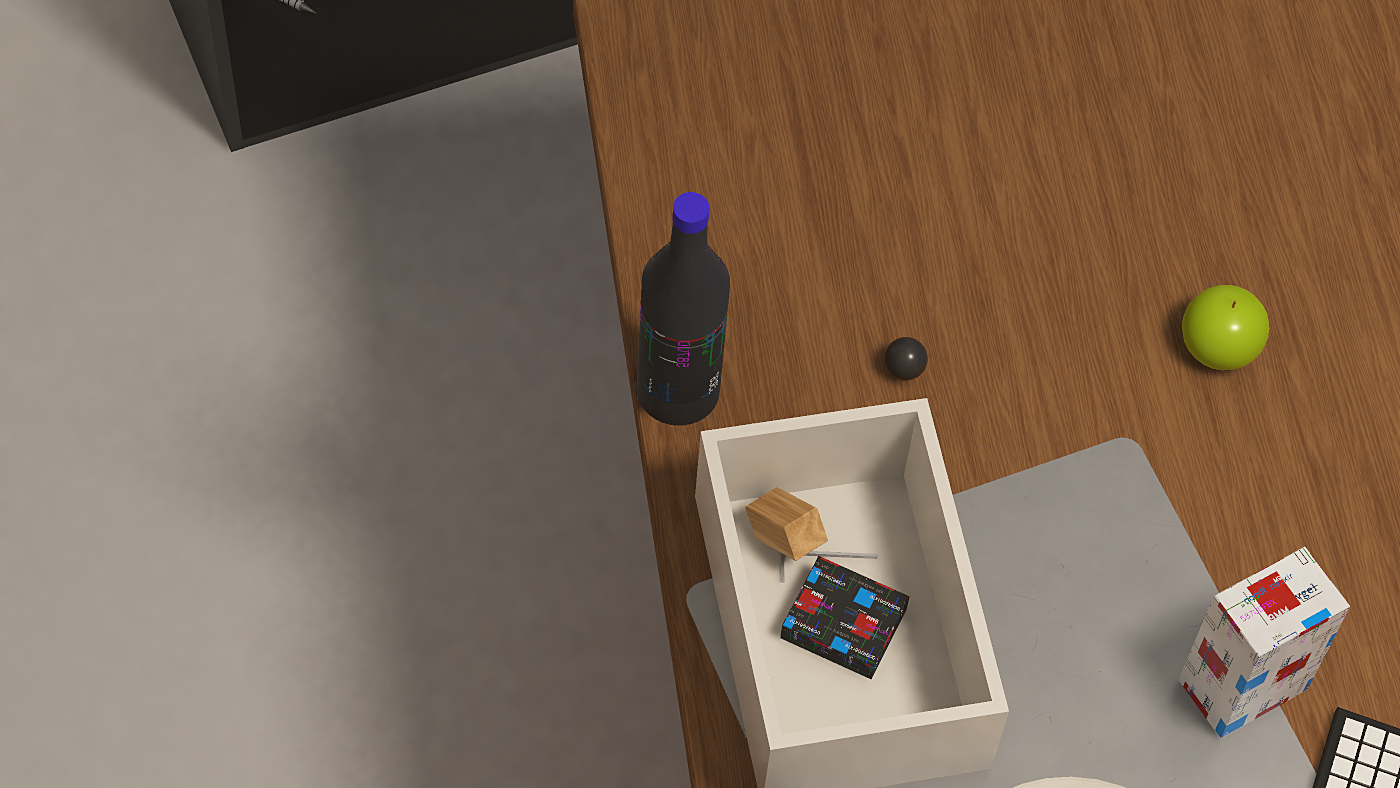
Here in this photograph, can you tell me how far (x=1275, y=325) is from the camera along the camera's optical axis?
9.372 feet

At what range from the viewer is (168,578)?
3398 millimetres

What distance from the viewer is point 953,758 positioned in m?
2.584

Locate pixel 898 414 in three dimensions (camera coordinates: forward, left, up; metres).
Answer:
(2.653, -0.172, -0.018)

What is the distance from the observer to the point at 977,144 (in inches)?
115.92

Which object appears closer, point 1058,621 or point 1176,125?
point 1058,621

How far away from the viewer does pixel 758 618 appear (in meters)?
2.679

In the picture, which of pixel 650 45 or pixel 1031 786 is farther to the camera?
pixel 650 45

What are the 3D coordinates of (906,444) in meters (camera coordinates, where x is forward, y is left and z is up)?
(2.705, -0.182, -0.044)

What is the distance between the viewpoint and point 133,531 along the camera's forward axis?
3426 mm

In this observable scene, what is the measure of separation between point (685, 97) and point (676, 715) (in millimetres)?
743

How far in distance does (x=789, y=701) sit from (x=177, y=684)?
0.949 m

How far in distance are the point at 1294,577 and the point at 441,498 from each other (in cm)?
121.3

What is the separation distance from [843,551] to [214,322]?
1117 millimetres

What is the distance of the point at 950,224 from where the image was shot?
289.7 centimetres

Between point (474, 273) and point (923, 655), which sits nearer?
point (923, 655)

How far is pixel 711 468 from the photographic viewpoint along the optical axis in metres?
2.618
